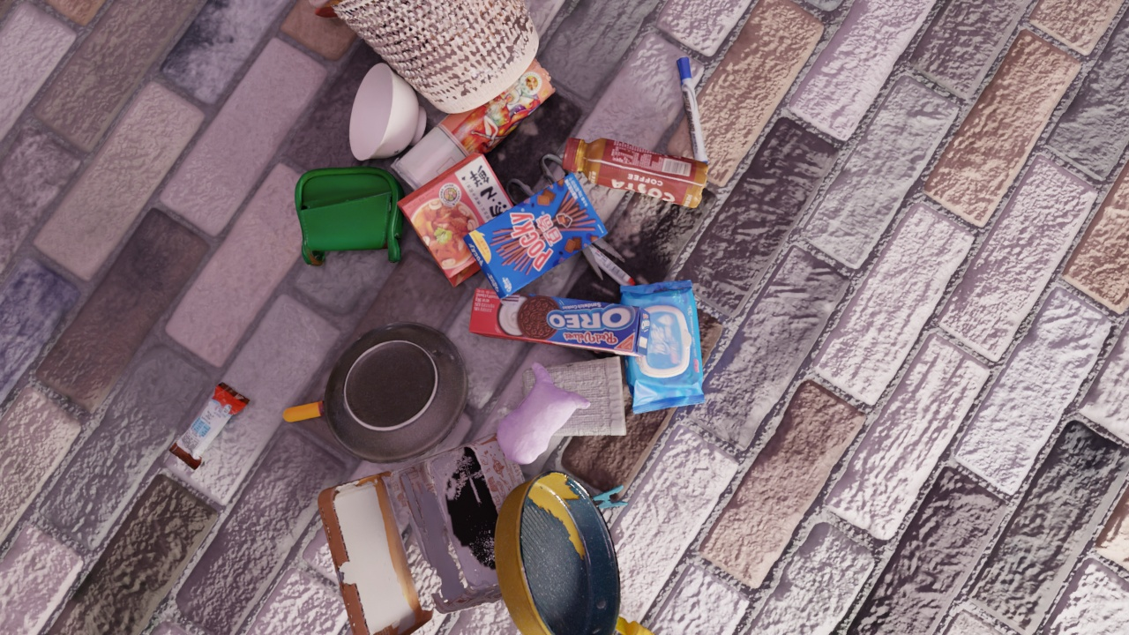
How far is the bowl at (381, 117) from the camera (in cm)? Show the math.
Edges: (383, 63), (383, 159)
Real span ~ 11.7 cm
Apparent span = 159 - 63 = 96 px
Focal length ~ 810 px
Depth = focal length * real span / apparent span = 810 * 11.7 / 96 = 98.7 cm
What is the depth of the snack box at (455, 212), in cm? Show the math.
Edges: (423, 185), (480, 269)
Real span ~ 12.0 cm
Apparent span = sqrt((480 - 423)**2 + (269 - 185)**2) = 102 px
Depth = focal length * real span / apparent span = 810 * 12.0 / 102 = 95.3 cm
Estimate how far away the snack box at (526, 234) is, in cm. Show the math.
Edges: (481, 269), (591, 202)
Real span ~ 15.0 cm
Apparent span = sqrt((591 - 481)**2 + (269 - 202)**2) = 129 px
Depth = focal length * real span / apparent span = 810 * 15.0 / 129 = 94.2 cm
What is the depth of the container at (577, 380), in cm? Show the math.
Edges: (523, 392), (623, 392)
Real span ~ 11.8 cm
Apparent span = 623 - 523 = 100 px
Depth = focal length * real span / apparent span = 810 * 11.8 / 100 = 95.6 cm
